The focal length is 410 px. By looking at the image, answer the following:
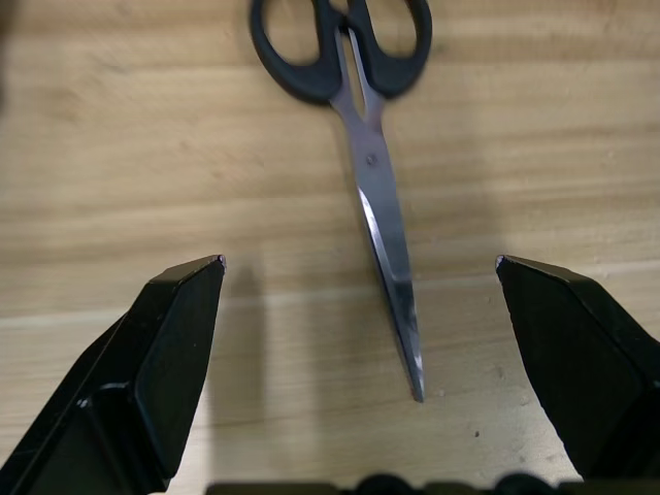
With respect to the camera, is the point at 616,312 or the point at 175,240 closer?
the point at 616,312

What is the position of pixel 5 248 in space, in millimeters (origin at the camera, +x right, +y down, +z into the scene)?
(-101, 0, 125)

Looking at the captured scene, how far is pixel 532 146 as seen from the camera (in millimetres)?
151

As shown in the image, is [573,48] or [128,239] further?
[573,48]

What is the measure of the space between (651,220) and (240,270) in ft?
0.491

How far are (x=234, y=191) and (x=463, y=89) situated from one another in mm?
94

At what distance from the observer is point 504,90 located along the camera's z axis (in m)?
0.154

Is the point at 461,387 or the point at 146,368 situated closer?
the point at 146,368

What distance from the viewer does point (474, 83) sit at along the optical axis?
0.154 m

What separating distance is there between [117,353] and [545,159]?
15.1cm

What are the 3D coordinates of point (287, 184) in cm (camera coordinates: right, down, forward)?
(-1.5, -2.2, 13.9)

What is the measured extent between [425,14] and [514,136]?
0.057 m

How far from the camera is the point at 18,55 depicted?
0.456ft

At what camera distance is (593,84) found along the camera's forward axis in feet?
0.519

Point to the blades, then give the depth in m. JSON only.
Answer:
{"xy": [388, 249], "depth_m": 0.131}

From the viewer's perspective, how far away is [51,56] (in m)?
0.140

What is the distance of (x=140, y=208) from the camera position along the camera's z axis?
0.433 feet

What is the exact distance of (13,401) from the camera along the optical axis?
11.6 centimetres
